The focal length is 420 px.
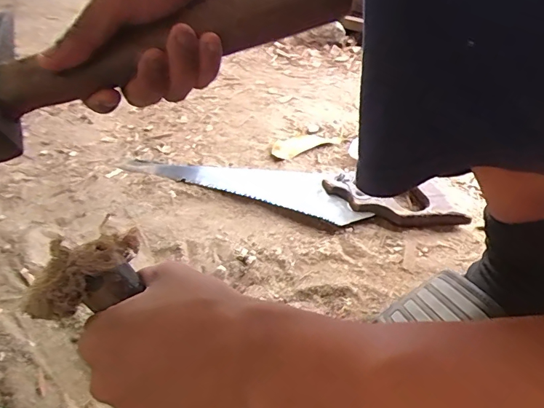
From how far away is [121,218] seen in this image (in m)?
0.542

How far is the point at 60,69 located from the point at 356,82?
719mm

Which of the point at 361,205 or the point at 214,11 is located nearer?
the point at 214,11

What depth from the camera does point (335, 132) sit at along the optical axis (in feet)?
2.191

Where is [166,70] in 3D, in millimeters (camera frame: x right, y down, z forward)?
(-61, -78, 246)

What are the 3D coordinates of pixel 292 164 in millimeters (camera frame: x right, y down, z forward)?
(30, -58, 612)

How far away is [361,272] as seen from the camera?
451 mm

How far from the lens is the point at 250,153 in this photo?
0.651 meters

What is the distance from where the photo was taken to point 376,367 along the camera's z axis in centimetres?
15.8

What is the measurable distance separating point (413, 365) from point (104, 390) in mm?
143

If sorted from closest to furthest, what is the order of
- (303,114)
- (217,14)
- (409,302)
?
(217,14)
(409,302)
(303,114)

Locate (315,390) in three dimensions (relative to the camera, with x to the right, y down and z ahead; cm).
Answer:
(1.7, 7.5, 16.8)

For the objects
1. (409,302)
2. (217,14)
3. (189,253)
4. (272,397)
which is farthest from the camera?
(189,253)

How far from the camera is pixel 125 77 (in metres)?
0.249

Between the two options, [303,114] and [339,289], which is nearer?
[339,289]

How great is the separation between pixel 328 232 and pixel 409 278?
0.111m

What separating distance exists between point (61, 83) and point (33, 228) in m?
0.351

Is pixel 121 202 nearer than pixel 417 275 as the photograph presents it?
No

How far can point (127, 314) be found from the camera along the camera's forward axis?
8.20 inches

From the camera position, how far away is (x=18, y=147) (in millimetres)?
242

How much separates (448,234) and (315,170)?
0.204 meters

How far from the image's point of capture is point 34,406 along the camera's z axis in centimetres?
35.3

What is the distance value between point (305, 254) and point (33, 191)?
398mm
